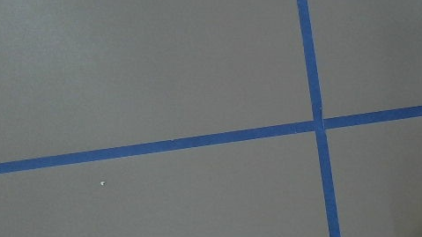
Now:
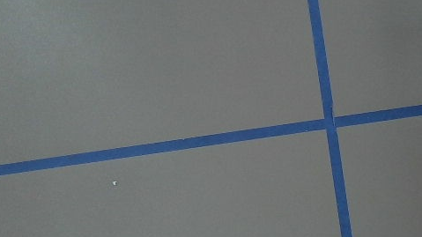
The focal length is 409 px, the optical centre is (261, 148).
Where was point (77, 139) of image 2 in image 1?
[68, 139]
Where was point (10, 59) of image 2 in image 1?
[5, 60]
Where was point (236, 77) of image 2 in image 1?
[226, 78]
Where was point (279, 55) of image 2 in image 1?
[269, 58]
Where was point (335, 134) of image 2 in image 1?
[324, 136]
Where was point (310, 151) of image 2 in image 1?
[299, 152]
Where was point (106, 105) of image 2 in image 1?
[97, 106]
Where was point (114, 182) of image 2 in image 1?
[102, 183]
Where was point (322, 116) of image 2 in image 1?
[311, 118]
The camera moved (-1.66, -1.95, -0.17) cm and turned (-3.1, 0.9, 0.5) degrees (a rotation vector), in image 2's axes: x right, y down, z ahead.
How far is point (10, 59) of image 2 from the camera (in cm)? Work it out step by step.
Match in image 1: (5, 60)
Lens distortion: small
With the camera's turn undone = (5, 60) rotated by (3.1, -0.9, -0.5) degrees = (-8, 38)
Disparity in y = 38 - 59 = -21 px
Pixels from centre = 38 - 148 = -110 px
Depth = (focal length * move down - pixels from centre * move ahead) / disparity = (409 * (-1.95) - (-110) * (-0.17)) / (-21) = (-797.55 - 18.7) / (-21) = -816.25 / (-21) = 38.9 cm
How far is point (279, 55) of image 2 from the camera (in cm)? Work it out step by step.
Match in image 1: (269, 58)
Lens distortion: small
With the camera's turn undone = (269, 58) rotated by (3.1, -0.9, -0.5) degrees = (262, 34)
Disparity in y = 34 - 55 = -21 px
Pixels from centre = 34 - 148 = -114 px
Depth = (focal length * move down - pixels from centre * move ahead) / disparity = (409 * (-1.95) - (-114) * (-0.17)) / (-21) = (-797.55 - 19.38) / (-21) = -816.93 / (-21) = 38.9 cm
